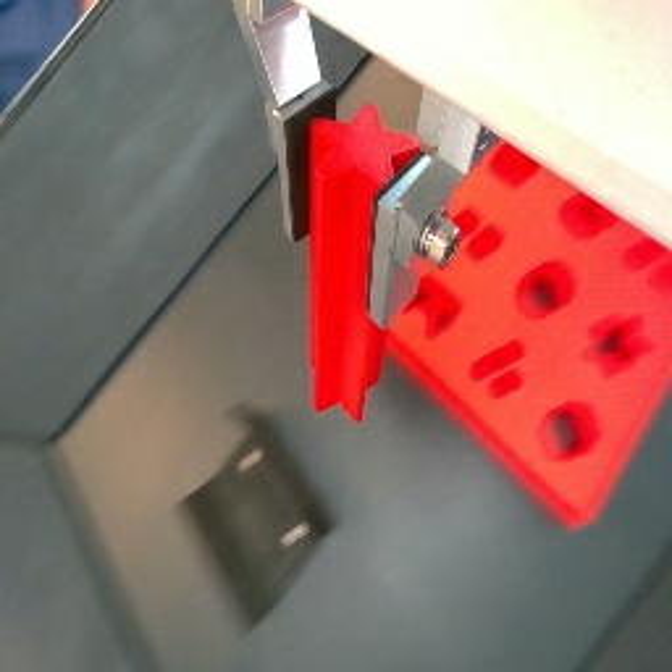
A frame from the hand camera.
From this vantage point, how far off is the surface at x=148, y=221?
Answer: 18.7 in
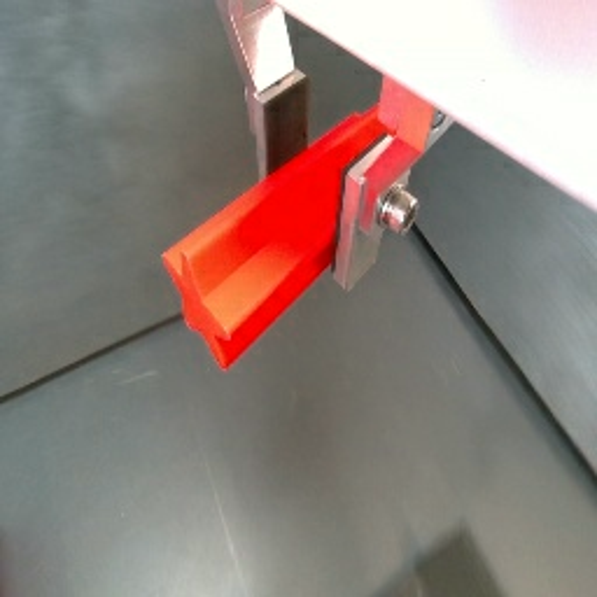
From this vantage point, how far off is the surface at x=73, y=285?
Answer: 10.9 in
